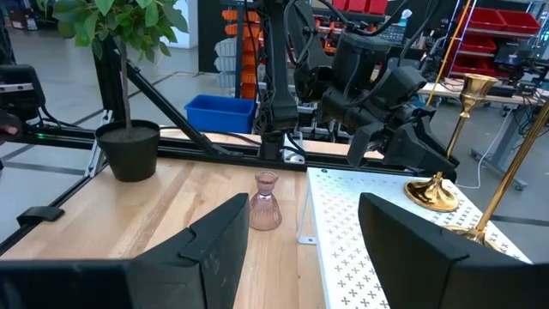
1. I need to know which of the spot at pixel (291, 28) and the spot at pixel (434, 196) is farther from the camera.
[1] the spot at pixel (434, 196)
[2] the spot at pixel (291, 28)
[2] the spot at pixel (291, 28)
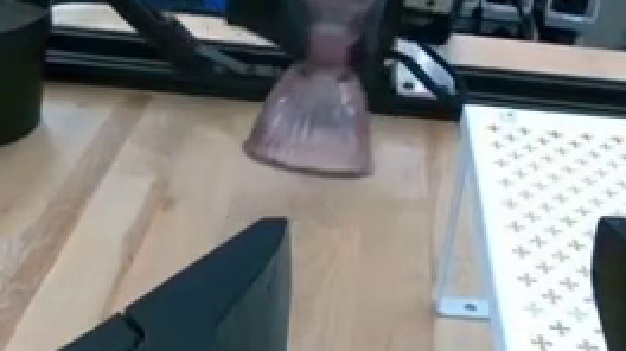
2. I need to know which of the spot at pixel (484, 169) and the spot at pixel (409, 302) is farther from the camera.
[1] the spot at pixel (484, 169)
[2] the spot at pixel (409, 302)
[2] the spot at pixel (409, 302)
